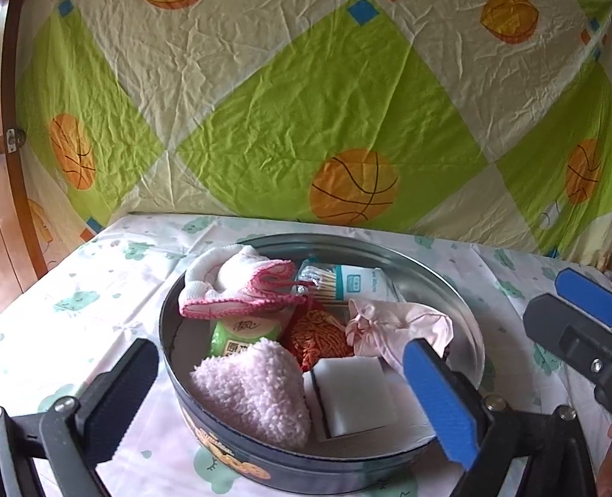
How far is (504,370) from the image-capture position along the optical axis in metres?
0.250

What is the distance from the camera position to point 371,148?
44.2cm

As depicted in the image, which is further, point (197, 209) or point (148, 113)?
point (197, 209)

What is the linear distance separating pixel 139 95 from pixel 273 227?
1.107ft

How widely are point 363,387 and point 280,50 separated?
43.8 centimetres

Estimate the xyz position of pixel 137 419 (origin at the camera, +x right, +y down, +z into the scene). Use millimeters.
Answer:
(-130, 135, 176)

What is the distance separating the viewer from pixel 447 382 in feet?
0.260

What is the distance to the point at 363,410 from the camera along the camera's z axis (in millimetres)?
169

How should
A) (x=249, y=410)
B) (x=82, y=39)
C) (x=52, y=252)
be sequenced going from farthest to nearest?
(x=52, y=252), (x=82, y=39), (x=249, y=410)

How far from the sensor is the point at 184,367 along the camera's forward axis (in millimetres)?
213

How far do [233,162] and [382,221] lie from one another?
28.2 centimetres

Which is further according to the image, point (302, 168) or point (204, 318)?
point (302, 168)

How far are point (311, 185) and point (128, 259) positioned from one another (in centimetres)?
31.2

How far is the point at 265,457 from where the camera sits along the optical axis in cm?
12.6

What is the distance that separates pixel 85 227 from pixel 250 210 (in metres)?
0.428

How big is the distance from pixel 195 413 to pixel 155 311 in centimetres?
18.7

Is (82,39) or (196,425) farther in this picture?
(82,39)

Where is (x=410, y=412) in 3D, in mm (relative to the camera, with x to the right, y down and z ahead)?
(88, 132, 204)

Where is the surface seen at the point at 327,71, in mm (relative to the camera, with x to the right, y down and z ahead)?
(36, -263, 385)

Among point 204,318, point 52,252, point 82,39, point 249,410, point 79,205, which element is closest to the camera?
point 249,410

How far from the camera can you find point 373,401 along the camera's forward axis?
0.584 ft

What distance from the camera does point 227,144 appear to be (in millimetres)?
445

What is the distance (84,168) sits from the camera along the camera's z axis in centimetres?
46.0
